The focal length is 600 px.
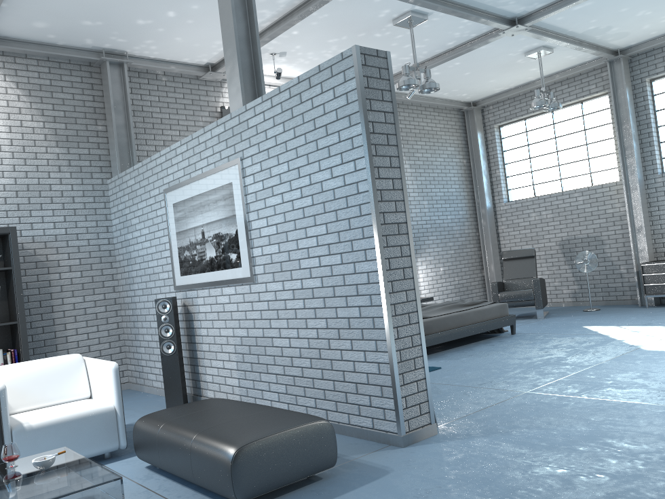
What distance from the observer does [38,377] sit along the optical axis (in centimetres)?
444

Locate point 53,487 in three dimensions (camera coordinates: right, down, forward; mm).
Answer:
(-1258, 1073, 2705)

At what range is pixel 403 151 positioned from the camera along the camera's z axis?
1058 centimetres

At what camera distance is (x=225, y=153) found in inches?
199

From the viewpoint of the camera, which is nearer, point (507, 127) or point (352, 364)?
point (352, 364)

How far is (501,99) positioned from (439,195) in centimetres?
212

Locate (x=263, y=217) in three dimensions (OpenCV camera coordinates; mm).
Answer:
(-536, -248, 4678)

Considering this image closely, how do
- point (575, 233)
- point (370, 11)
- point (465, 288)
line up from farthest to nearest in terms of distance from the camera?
point (465, 288) → point (575, 233) → point (370, 11)

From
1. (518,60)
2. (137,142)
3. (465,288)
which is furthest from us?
(465,288)

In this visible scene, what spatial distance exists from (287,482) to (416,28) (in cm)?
611

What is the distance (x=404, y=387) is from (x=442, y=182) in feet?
25.8

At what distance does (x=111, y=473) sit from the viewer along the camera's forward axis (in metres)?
2.81

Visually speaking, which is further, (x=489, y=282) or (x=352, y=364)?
(x=489, y=282)

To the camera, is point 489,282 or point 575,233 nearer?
point 575,233

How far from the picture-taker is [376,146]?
3782 millimetres

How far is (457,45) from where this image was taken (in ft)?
27.4

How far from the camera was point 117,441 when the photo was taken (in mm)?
4144

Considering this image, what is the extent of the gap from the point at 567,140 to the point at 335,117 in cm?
792

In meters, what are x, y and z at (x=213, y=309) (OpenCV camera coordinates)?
(-1.07, 0.54, 5.40)

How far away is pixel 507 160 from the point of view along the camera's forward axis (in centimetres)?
1157

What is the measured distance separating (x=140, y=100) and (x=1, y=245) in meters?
2.50

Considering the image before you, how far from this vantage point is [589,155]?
10346 millimetres

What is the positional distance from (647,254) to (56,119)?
847 centimetres
